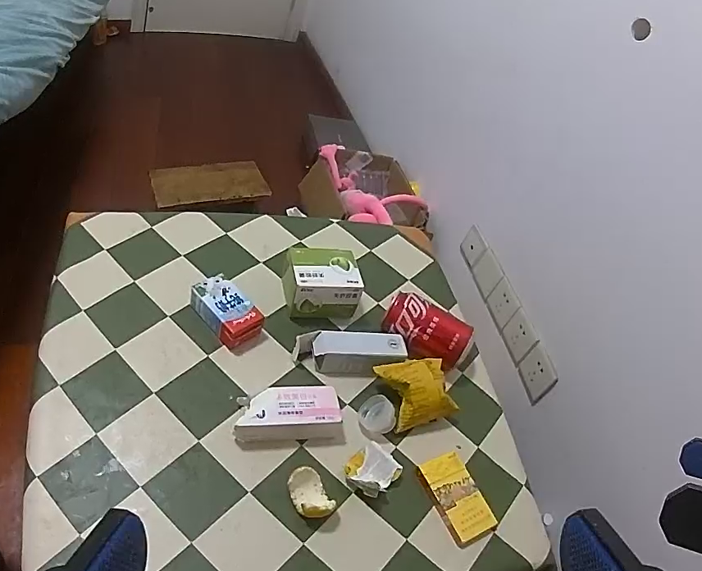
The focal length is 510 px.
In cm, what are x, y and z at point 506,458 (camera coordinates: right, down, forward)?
(19.4, 20.9, 57.3)

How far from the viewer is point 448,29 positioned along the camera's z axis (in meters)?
1.27

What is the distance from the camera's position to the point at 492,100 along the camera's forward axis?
1107mm

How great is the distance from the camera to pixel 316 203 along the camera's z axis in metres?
1.35

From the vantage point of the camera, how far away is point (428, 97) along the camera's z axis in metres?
1.38

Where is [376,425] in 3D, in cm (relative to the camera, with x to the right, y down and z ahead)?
(2.8, 15.6, 54.7)

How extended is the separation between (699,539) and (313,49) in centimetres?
267.6

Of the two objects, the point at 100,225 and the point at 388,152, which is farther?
the point at 388,152

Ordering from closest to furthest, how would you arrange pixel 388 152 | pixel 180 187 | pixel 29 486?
pixel 29 486 → pixel 180 187 → pixel 388 152

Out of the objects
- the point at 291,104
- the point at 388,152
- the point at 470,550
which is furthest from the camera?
the point at 291,104

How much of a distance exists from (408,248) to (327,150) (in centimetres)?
67.7

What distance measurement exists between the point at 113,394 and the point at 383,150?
1.33 metres

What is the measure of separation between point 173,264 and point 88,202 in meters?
0.87

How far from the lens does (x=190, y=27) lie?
7.857 feet

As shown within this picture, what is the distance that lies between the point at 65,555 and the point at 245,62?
7.703ft

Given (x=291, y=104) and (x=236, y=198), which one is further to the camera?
(x=291, y=104)

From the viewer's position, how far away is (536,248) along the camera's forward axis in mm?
969

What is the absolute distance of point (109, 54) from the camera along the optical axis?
203.5 cm

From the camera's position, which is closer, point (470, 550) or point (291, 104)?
point (470, 550)

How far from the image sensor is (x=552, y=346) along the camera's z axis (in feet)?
3.02

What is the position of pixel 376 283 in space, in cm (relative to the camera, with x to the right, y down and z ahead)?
(3.7, -0.3, 71.9)

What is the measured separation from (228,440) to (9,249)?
1.02 metres

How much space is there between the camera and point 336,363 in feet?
1.90
